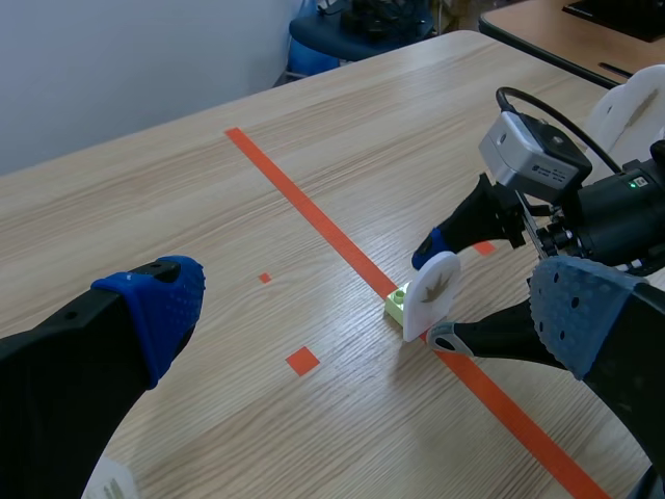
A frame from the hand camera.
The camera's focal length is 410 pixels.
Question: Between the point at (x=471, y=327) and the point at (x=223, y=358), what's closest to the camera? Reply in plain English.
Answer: The closer one is the point at (x=471, y=327).

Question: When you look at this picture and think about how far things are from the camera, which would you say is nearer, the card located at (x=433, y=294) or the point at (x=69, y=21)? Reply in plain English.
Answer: The card located at (x=433, y=294), I think.

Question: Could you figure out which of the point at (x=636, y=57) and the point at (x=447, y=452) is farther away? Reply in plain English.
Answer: The point at (x=636, y=57) lies farther out.

